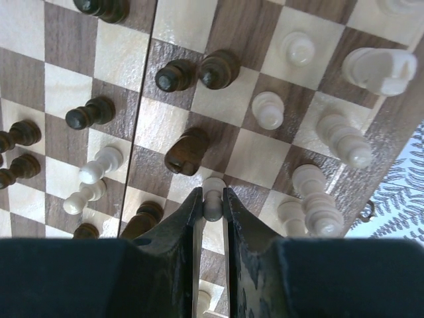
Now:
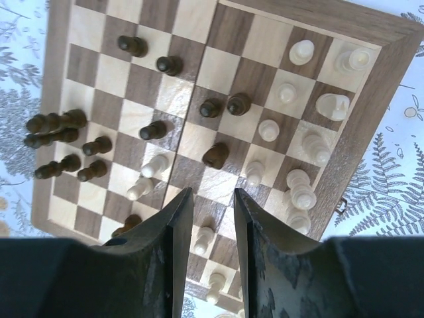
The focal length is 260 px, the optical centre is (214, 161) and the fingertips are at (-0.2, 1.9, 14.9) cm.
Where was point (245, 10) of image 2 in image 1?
out of view
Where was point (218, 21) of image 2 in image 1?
out of view
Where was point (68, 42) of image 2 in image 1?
out of view
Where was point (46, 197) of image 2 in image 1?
out of view
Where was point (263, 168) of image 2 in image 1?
[258, 163]
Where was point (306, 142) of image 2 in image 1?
[324, 126]
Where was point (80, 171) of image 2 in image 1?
out of view
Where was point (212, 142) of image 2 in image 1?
[184, 126]
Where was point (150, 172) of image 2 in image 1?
[91, 176]
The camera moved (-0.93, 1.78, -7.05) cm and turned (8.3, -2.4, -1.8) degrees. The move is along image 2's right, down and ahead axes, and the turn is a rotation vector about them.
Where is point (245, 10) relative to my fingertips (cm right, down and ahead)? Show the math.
In image 1: out of view, so can't triangulate
Depth ≈ 18.9 cm
Right of the camera = (x − centre x) × depth / focal length = (245 − 214) × 18.9 / 260 = 2.3 cm
Down from the camera = (y − centre y) × depth / focal length = (10 − 161) × 18.9 / 260 = -11.0 cm
From the fingertips = (right, down, depth) − fingertips = (2.3, -11.0, 18.9) − (-0.2, 1.9, 14.9) = (2.5, -12.9, 4.0) cm
Between the fingers? no
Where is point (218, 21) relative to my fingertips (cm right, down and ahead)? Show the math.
In image 1: out of view, so can't triangulate
Depth ≈ 19.5 cm
Right of the camera = (x − centre x) × depth / focal length = (218 − 214) × 19.5 / 260 = 0.3 cm
Down from the camera = (y − centre y) × depth / focal length = (21 − 161) × 19.5 / 260 = -10.5 cm
From the fingertips = (right, down, depth) − fingertips = (0.3, -10.5, 19.5) − (-0.2, 1.9, 14.9) = (0.5, -12.4, 4.6) cm
Between the fingers? no
